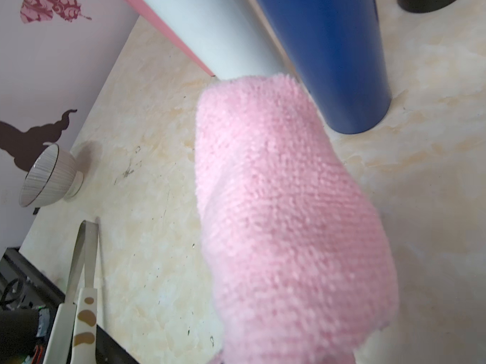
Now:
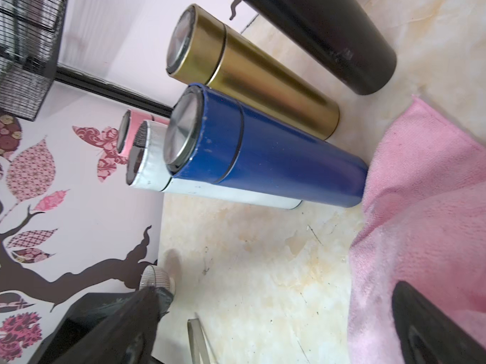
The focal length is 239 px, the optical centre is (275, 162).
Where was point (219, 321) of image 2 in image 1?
[124, 232]
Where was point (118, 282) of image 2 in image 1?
[6, 155]
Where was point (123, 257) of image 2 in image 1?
[23, 128]
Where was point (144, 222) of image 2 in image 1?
[69, 103]
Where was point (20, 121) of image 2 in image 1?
out of view
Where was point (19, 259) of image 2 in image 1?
out of view
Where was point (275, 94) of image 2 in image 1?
out of view
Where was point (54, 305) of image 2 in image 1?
out of view
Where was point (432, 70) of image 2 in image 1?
out of view
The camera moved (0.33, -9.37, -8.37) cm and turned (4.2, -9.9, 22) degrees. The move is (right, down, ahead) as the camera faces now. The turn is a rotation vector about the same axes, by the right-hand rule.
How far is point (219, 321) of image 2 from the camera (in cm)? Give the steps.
Match in image 1: (124, 232)
Lens distortion: small, but non-square pixels can throw off triangulation
Depth by eye ≈ 44.8 cm
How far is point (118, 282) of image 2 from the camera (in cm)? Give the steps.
Match in image 1: (6, 155)
Lens distortion: small, but non-square pixels can throw off triangulation
Depth by eye ≈ 69.2 cm
